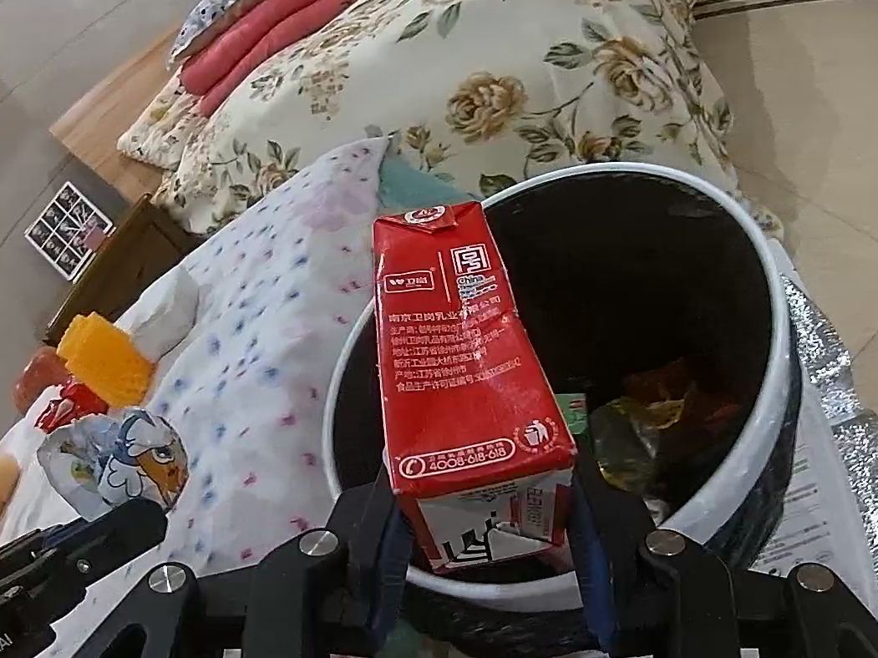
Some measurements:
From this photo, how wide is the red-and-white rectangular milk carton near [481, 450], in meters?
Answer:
approx. 0.031 m
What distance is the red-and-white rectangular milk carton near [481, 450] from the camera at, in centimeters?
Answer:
approx. 8.6 cm
